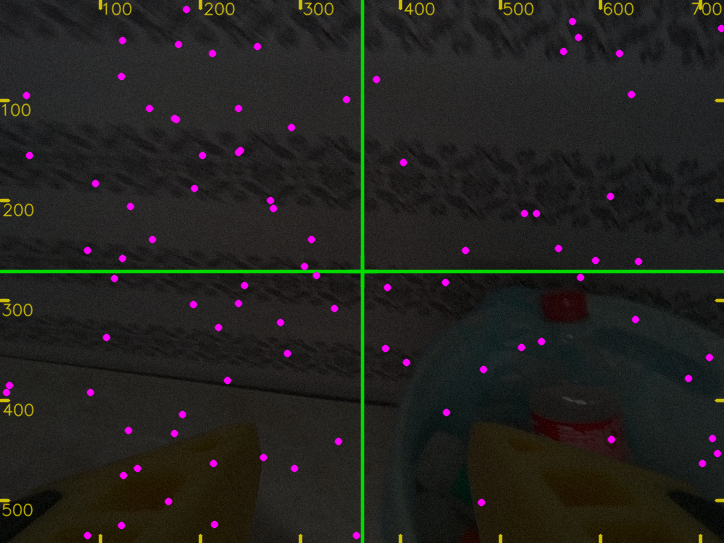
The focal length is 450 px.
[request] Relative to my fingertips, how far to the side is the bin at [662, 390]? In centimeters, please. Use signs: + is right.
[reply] 23.2
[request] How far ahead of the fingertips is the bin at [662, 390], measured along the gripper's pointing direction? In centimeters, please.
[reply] 19.8
